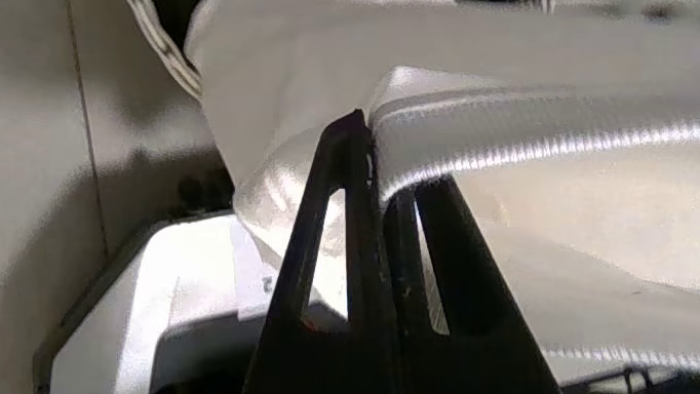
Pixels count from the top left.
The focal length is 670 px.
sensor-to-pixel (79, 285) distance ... 76 centimetres
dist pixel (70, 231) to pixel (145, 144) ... 13 centimetres
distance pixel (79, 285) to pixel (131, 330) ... 23 centimetres
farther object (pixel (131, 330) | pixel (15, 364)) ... pixel (15, 364)
